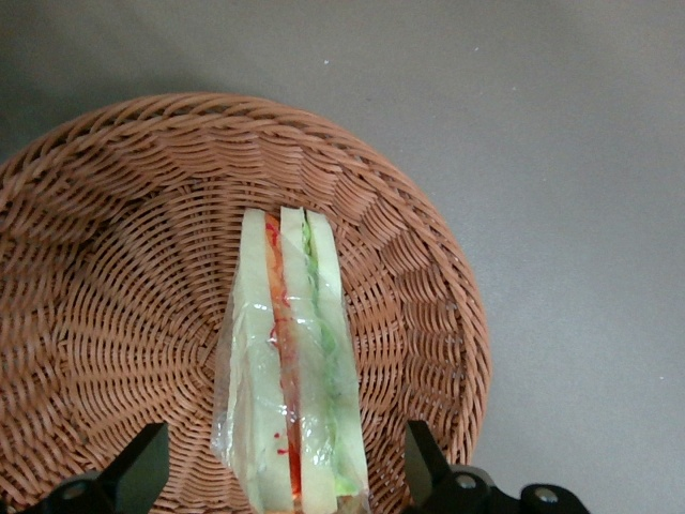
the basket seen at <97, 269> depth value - 24.2 cm.
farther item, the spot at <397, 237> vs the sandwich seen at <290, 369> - The spot at <397, 237>.
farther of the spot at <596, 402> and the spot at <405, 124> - The spot at <596, 402>.
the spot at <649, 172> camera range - 26.8 cm.
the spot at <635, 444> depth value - 30.0 cm.
